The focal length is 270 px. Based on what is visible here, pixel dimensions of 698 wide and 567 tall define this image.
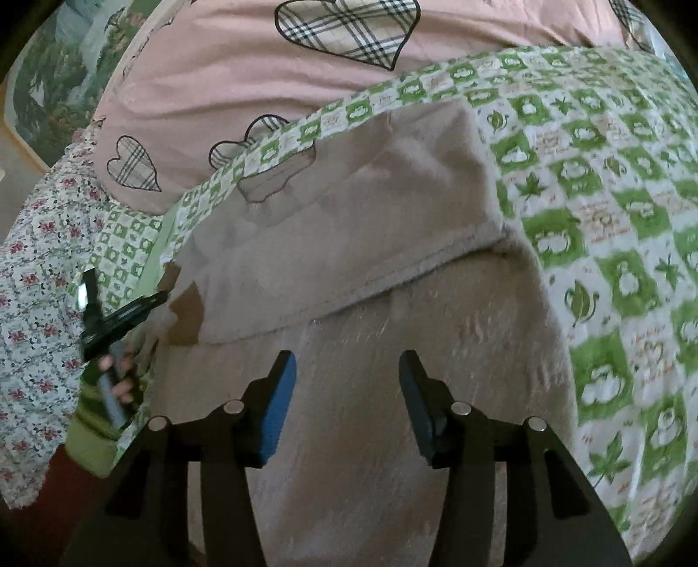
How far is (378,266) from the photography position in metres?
0.200

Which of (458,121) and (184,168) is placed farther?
(184,168)

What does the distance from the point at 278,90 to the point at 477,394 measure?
471 millimetres

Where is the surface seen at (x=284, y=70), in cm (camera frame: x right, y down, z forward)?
(-9.6, -34.3, 31.1)

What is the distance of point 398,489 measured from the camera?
0.118 metres

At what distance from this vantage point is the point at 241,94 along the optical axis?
1.106 ft

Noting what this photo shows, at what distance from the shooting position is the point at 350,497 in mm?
131

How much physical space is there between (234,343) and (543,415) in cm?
26.9

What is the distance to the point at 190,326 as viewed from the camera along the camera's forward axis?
0.308 metres

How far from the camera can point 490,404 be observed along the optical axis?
0.371 ft

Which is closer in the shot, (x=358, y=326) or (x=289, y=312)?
(x=358, y=326)

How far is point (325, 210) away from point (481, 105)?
0.661 ft

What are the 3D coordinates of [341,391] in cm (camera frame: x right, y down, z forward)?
(-0.3, 7.3, 18.1)

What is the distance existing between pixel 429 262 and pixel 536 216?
0.281 feet

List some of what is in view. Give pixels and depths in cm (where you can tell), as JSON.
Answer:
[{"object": "brown cuff", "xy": [188, 319], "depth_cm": 31.6}, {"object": "small beige fleece sweater", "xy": [358, 244], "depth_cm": 22.2}, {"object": "floral cloth", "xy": [31, 271]}]

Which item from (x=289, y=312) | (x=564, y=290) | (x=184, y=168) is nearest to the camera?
(x=564, y=290)

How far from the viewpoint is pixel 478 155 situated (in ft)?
0.613

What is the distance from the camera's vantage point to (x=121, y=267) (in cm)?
53.9
